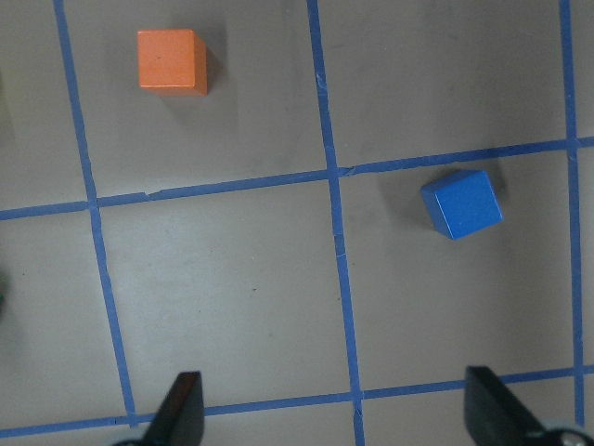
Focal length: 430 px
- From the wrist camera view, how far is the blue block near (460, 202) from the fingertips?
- It measures 0.270 metres.
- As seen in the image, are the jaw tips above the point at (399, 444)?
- Yes.
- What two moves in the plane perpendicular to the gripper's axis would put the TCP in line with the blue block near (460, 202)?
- The gripper should go 0.131 metres to the right and 0.051 metres up.
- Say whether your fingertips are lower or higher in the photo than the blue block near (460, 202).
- The fingertips are lower in the photo.
